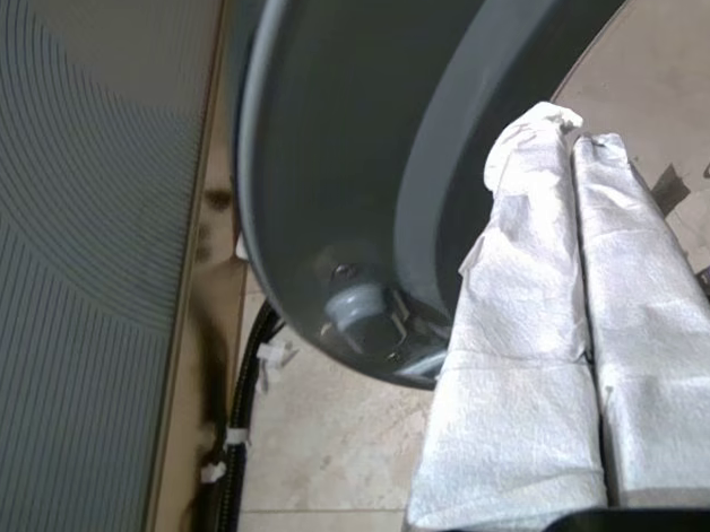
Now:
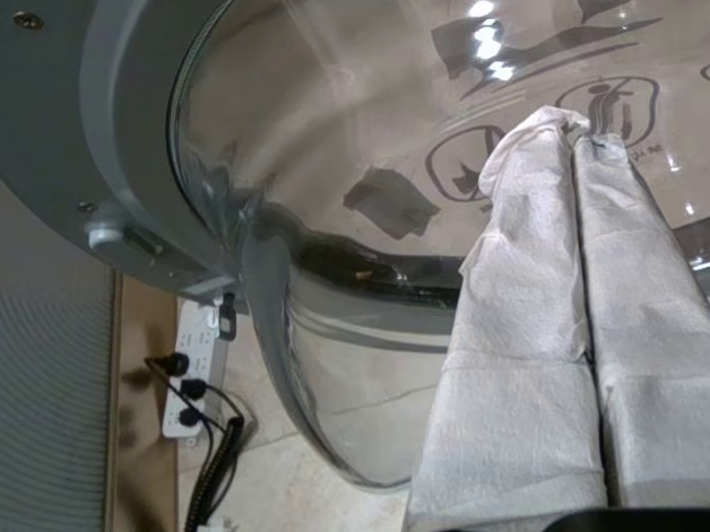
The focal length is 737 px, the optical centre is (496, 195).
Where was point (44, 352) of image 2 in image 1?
[138, 154]
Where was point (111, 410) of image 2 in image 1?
[191, 223]
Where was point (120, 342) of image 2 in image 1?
[206, 160]
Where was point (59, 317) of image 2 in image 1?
[155, 124]
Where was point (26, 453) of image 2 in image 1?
[112, 243]
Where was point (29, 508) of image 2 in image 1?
[109, 294]
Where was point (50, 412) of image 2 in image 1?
[137, 211]
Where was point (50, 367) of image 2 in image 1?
[142, 169]
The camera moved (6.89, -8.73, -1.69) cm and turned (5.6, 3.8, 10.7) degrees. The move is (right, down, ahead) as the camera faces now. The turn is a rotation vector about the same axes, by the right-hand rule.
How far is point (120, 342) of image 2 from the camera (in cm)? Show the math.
Same point in image 1: (206, 160)
Lens distortion: small
With the camera's turn undone = (206, 160) rotated by (-5.6, -3.8, -10.7) degrees = (152, 293)
Shift in y = 293 - 342 = -49 px
Pixels from centre = 293 - 195 = 98 px
Depth = (focal length · move down - pixels from centre · move ahead) / shift = (737 · (-8.73) - 98 · (-1.69)) / (-49) = (-6434.01 - (-165.62)) / (-49) = -6268.39 / (-49) = 127.9 cm
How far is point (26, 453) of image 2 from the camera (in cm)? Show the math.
Same point in image 1: (112, 243)
Lens distortion: small
With the camera's turn undone = (112, 243) rotated by (-5.6, -3.8, -10.7) degrees = (64, 398)
Shift in y = 398 - 453 = -55 px
Pixels from centre = 398 - 195 = 203 px
Depth = (focal length · move down - pixels from centre · move ahead) / shift = (737 · (-8.73) - 203 · (-1.69)) / (-55) = (-6434.01 - (-343.07)) / (-55) = -6090.94 / (-55) = 110.7 cm
